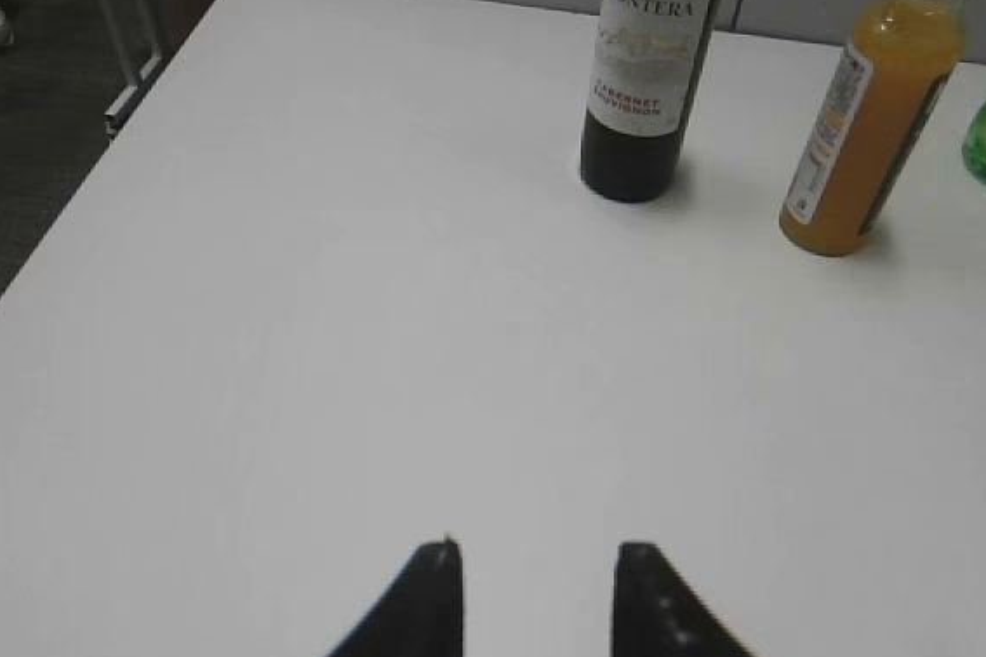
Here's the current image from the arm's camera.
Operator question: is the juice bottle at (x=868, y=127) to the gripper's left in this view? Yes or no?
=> no
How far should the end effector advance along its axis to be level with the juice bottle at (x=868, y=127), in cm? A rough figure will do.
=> Something like 37 cm.
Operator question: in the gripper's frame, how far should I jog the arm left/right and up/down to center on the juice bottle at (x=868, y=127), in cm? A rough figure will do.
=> It's 18 cm right and 4 cm up.
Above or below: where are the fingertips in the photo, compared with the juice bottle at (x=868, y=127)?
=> The fingertips appear below the juice bottle at (x=868, y=127) in the photo.
